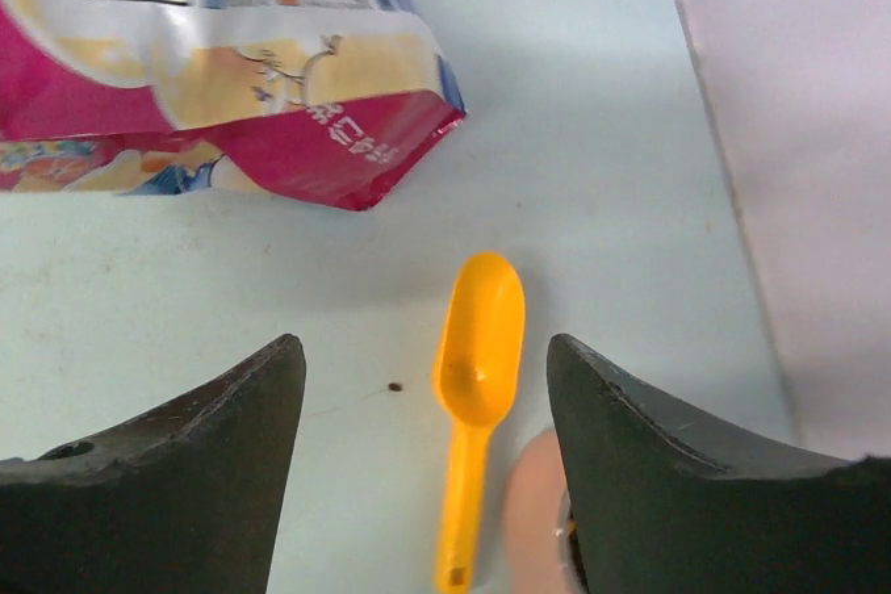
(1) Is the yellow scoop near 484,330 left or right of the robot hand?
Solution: Right.
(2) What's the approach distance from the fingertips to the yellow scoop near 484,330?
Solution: 15.4 centimetres.
